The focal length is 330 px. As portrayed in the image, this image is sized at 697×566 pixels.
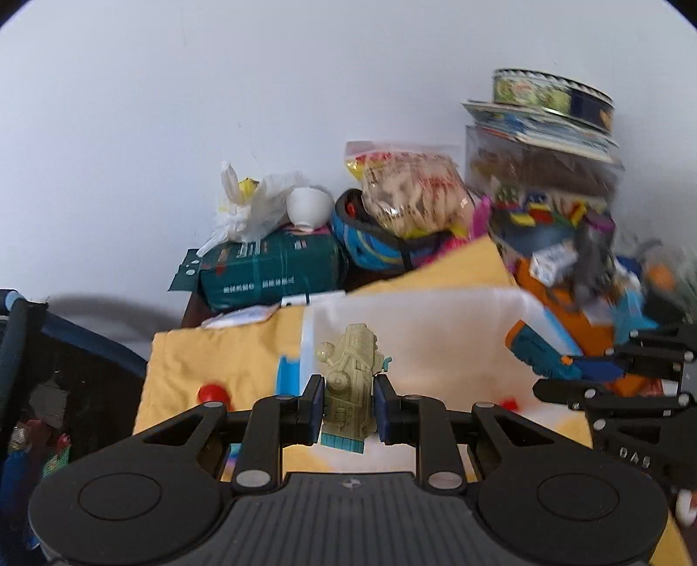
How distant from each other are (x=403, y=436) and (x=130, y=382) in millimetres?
826

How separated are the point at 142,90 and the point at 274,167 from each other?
353mm

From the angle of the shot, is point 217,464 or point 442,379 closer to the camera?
point 217,464

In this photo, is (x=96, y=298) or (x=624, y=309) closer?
(x=624, y=309)

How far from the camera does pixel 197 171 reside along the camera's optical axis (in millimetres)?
598

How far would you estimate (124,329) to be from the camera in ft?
2.54

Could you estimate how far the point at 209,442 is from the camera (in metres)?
0.07

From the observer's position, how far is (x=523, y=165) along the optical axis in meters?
0.46

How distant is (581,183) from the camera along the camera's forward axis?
0.50 m

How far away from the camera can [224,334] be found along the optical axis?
46.9cm

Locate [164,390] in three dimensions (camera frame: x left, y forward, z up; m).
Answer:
(0.246, 0.376, -0.108)

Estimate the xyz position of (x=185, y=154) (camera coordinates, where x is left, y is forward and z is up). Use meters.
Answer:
(0.343, 0.568, 0.328)

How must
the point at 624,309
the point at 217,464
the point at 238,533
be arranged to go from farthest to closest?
the point at 624,309 > the point at 217,464 > the point at 238,533

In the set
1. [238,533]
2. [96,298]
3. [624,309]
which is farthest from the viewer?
[96,298]

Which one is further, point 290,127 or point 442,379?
point 290,127

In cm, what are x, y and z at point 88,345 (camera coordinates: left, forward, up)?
(54.5, 51.8, -7.6)

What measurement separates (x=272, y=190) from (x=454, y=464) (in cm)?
58.0

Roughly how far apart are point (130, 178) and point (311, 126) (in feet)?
1.37

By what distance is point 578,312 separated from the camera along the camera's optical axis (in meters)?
0.40

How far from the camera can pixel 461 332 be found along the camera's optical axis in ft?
1.24

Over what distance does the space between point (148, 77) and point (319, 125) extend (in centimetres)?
39.0

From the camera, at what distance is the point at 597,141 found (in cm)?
37.7

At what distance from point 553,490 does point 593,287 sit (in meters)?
0.47
